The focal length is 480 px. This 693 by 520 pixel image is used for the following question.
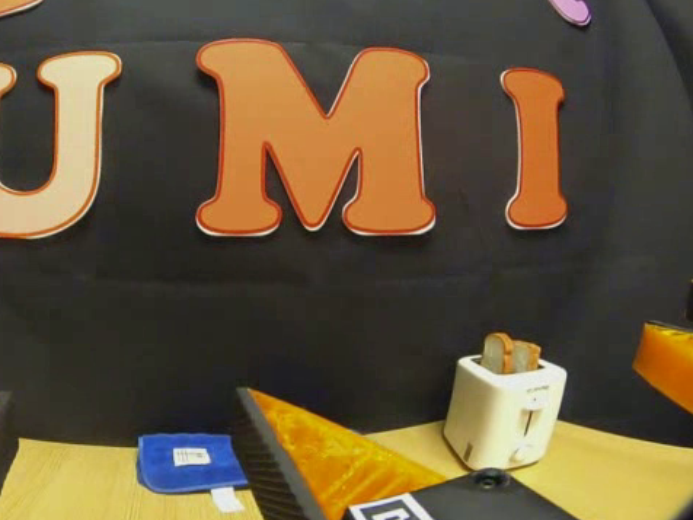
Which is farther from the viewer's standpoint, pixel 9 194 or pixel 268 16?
pixel 268 16

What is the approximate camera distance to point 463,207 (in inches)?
27.94

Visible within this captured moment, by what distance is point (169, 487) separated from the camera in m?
0.53

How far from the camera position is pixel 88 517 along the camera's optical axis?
16.45 inches

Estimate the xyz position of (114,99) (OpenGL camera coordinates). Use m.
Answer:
(-0.319, 0.262, -0.565)

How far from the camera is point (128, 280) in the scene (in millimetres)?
599

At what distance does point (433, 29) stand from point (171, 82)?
47.8 cm

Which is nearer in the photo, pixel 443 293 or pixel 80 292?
pixel 80 292

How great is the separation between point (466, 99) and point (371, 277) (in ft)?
1.17

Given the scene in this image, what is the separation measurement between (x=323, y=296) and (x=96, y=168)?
39.2 centimetres

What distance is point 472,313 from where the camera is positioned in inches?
27.75

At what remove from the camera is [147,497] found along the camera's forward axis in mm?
506

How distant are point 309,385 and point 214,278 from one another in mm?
242

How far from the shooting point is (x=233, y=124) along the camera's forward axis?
626 mm

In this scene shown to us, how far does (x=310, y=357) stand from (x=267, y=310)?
10.9 centimetres

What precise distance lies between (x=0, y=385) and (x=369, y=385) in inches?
22.26

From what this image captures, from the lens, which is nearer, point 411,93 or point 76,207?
point 76,207

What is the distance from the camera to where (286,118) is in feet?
2.11

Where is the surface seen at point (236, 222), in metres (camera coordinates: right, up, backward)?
(-0.153, 0.060, -0.635)

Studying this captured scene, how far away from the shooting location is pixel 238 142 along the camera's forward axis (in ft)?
2.06

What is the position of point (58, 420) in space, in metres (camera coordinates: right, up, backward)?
(-0.404, -0.302, -0.583)
